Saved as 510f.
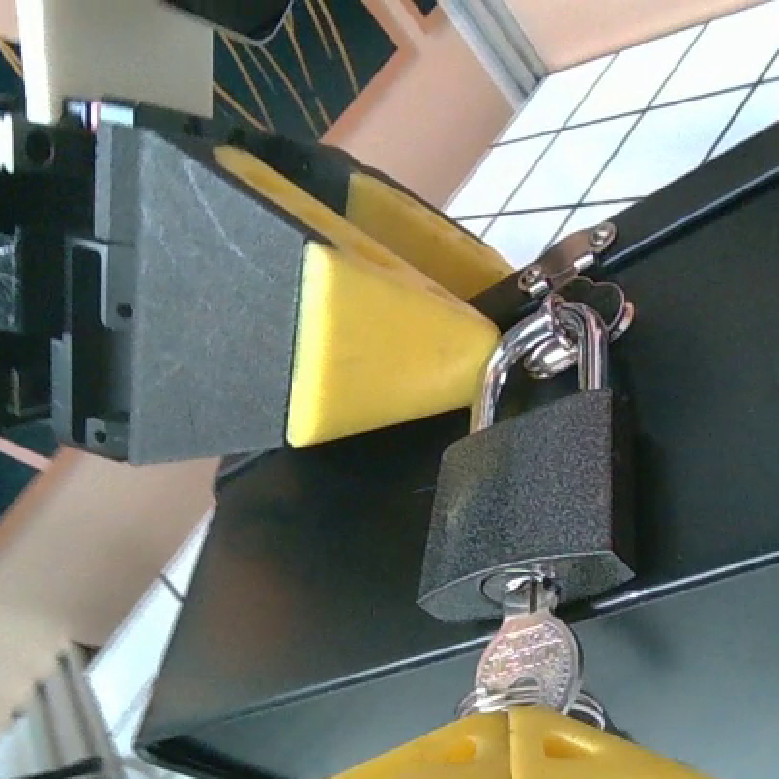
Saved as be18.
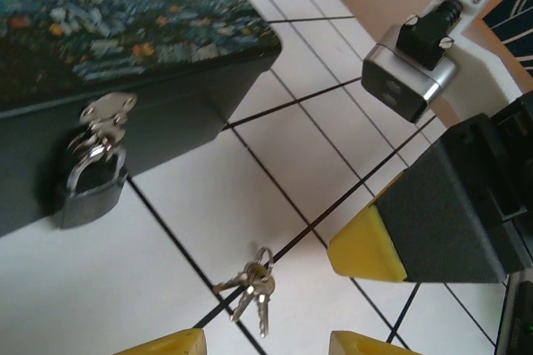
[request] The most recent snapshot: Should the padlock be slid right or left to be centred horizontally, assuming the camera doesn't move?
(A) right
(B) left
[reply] (A) right
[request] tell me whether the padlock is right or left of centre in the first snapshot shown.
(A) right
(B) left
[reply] (A) right
